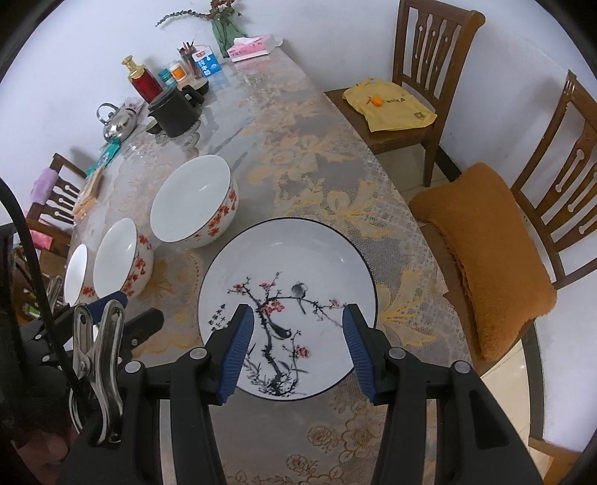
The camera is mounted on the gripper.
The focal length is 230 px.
Input: Which has the larger depth value, the point at (364, 443) or the point at (169, 215)? Answer in a sentence.
Output: It's the point at (169, 215).
Input: Quick check: how far is the point at (364, 443) from the point at (320, 273)? Answer in a sentence.
Output: I get 18.7cm.
Input: For the point at (441, 169) and the point at (320, 273), how much farther from the camera is the first? Tell me briefly.
Output: Close to 80.8cm.
